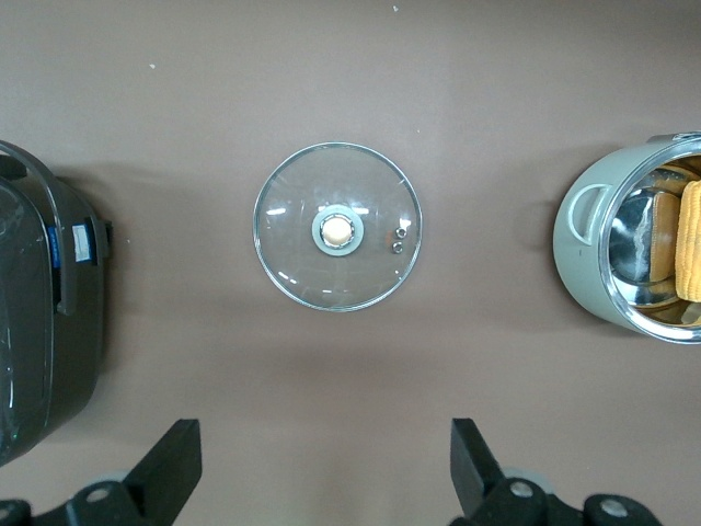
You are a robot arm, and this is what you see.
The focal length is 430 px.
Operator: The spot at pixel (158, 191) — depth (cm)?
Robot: Approximately 59.9 cm.
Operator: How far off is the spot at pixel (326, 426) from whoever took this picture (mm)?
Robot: 644 mm, roughly.
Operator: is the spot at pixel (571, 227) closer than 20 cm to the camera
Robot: No.
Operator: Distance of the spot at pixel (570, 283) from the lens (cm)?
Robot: That's 56.9 cm.
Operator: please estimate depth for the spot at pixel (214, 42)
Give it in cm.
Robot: Close to 57.2 cm.
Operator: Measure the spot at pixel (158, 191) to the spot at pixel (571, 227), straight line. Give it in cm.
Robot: 54.4 cm or so.
